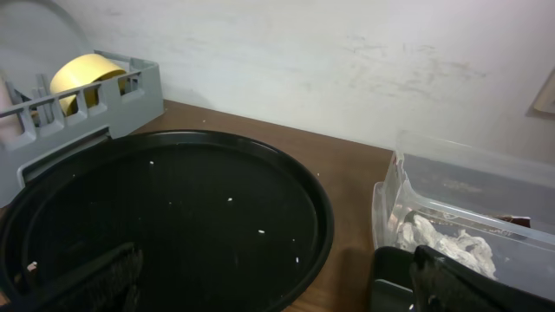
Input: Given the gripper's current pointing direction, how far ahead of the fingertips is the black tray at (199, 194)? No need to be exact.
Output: 25 cm.
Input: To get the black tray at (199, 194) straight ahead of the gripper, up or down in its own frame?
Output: Down.
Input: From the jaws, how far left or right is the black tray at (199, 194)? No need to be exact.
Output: Left 10 cm.
